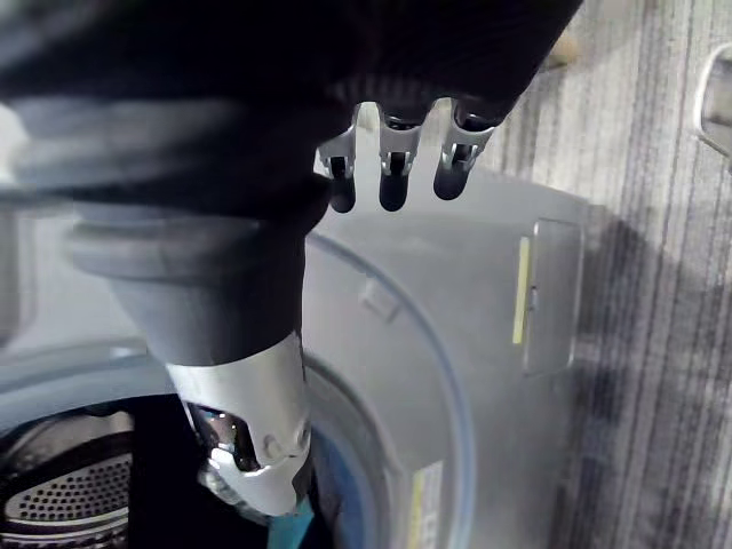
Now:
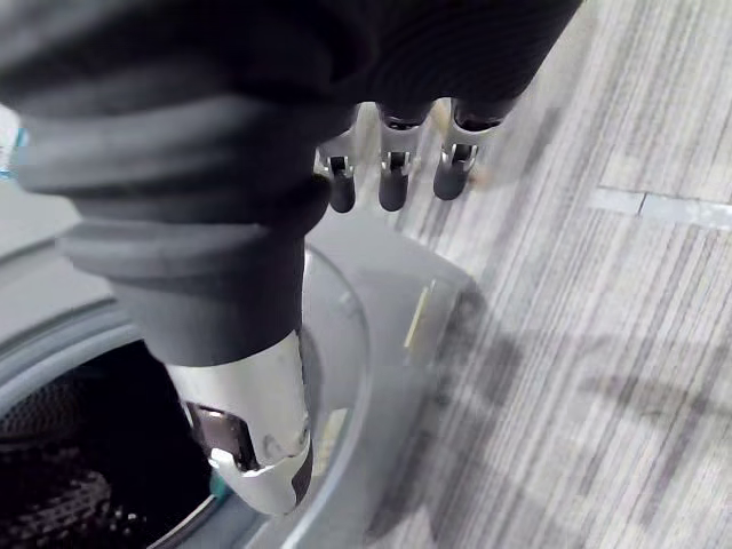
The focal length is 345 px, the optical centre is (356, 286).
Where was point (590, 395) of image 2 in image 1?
out of view
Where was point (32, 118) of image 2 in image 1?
on the gripper
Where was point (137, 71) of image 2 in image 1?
on the gripper
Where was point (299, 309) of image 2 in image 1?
on the gripper
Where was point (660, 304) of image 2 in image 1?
out of view
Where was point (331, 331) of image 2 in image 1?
[357, 352]
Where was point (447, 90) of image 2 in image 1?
on the gripper
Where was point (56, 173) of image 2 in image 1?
on the gripper
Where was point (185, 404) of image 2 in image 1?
on the gripper
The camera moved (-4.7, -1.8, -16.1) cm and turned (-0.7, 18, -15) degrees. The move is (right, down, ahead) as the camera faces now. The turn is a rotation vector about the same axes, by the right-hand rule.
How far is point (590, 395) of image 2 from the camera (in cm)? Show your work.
Match in image 1: out of view, so can't triangulate
Depth ≈ 48.0 cm
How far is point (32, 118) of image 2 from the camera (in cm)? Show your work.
Match in image 1: it moves with the camera, so can't triangulate
Depth ≈ 4.4 cm
